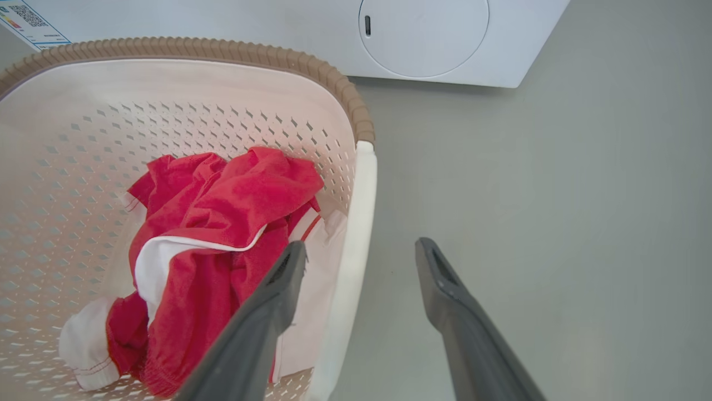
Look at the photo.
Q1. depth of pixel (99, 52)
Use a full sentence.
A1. In camera coordinates, pixel (99, 52) has a depth of 7.1 inches.

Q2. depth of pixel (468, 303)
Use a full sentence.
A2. In camera coordinates, pixel (468, 303) has a depth of 2.9 inches.

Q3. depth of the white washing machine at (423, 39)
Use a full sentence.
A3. In camera coordinates, the white washing machine at (423, 39) has a depth of 9.2 inches.

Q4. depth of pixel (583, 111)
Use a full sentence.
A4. In camera coordinates, pixel (583, 111) has a depth of 11.7 inches.

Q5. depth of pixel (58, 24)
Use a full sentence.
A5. In camera coordinates, pixel (58, 24) has a depth of 11.4 inches.

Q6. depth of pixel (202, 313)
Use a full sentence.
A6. In camera coordinates, pixel (202, 313) has a depth of 7.2 inches.

